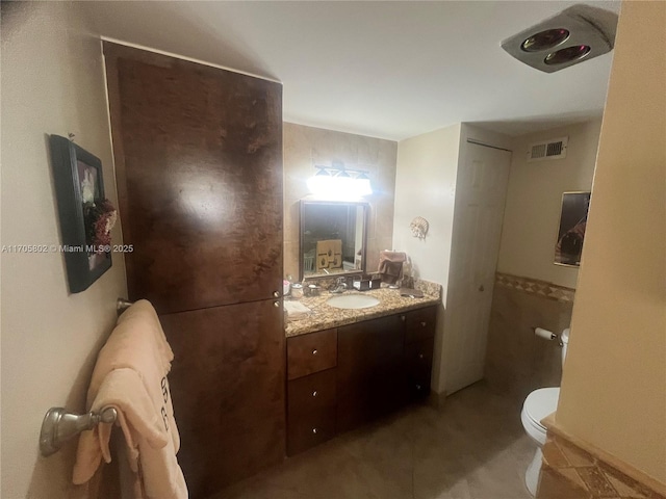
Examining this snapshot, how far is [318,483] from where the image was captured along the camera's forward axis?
147 centimetres

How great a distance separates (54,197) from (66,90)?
0.91 feet

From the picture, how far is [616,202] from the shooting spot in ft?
1.70

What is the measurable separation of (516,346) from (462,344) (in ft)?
1.37

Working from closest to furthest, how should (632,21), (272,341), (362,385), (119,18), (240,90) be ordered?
(632,21) → (119,18) → (240,90) → (272,341) → (362,385)

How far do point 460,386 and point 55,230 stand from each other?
2.61 meters

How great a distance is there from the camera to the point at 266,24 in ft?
2.83

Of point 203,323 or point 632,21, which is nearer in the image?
point 632,21

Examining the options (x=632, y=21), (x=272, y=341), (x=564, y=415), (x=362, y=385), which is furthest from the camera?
(x=362, y=385)

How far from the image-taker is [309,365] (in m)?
1.49

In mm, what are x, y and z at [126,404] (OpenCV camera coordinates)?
(-399, 301, 514)

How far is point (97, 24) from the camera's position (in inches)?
34.0

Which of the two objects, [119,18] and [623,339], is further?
[119,18]

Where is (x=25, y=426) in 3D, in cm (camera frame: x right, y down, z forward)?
(-48, 27, 41)

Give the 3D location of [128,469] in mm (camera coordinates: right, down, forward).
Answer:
(-597, 643, 777)

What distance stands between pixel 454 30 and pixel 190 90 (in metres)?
0.98

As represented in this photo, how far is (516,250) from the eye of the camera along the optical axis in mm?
2084

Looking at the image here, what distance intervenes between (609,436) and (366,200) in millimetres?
1821

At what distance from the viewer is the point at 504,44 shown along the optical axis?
0.92 m

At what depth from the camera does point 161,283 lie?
1.09 meters

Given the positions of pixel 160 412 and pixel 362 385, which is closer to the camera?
pixel 160 412

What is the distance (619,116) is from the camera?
19.9 inches

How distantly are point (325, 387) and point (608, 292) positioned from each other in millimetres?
1397
